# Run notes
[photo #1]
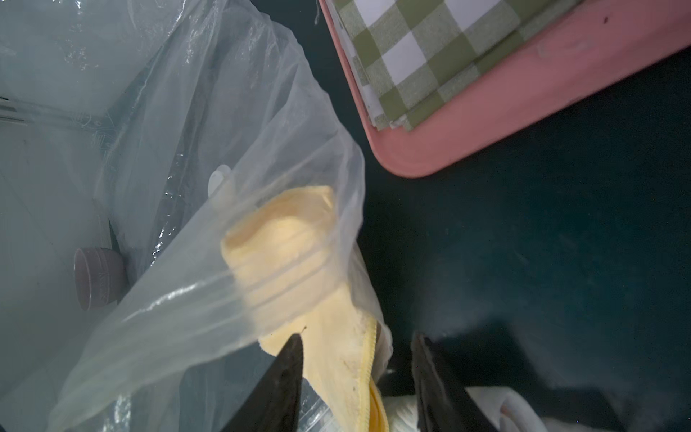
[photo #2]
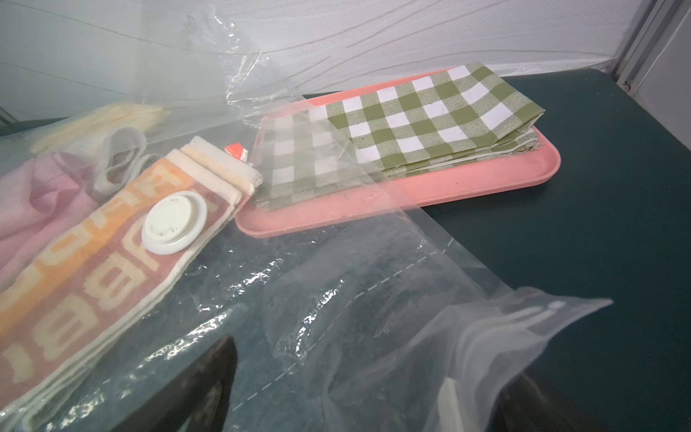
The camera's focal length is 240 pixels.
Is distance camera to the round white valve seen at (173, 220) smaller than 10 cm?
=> No
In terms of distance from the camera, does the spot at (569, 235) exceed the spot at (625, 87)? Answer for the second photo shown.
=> No
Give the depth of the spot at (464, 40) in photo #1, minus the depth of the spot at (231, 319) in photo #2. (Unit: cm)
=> -4.4 cm
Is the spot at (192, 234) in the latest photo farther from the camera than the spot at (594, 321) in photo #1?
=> Yes
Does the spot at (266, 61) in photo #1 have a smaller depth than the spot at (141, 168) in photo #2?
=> Yes
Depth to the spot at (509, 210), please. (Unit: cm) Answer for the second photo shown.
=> About 21.8 cm
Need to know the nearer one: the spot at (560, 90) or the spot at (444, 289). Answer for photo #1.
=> The spot at (560, 90)
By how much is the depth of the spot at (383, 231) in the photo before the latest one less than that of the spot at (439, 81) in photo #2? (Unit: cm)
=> 14.3 cm
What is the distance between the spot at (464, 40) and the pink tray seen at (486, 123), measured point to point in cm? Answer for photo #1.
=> About 5.0 cm
